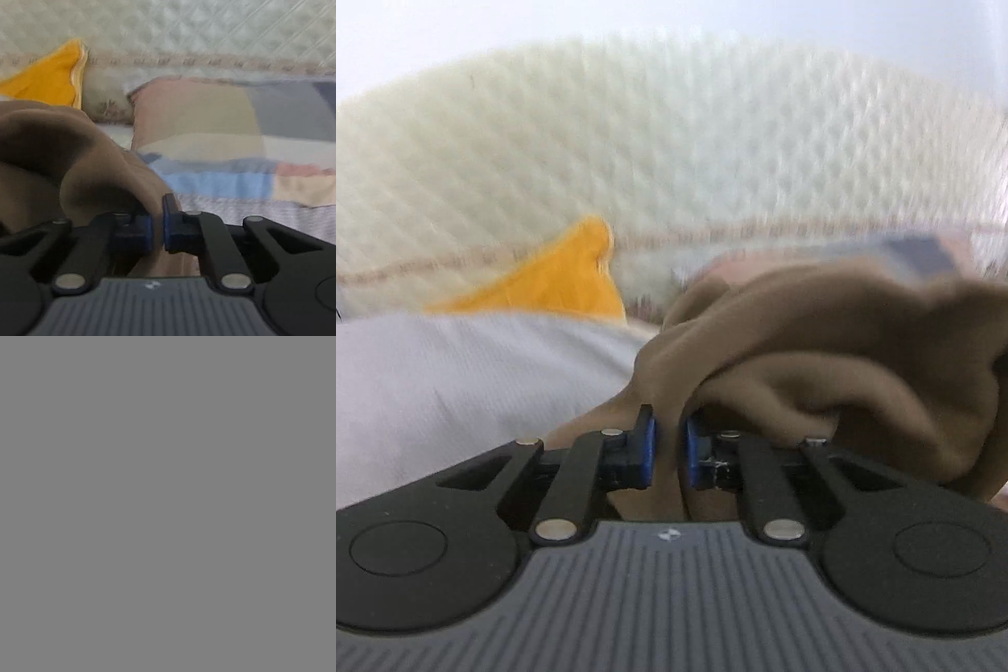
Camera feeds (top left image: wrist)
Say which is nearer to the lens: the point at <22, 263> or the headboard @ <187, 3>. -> Pretty sure it's the point at <22, 263>.
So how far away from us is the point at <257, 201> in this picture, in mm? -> It's roughly 317 mm from the lens.
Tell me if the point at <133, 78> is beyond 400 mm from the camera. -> Yes.
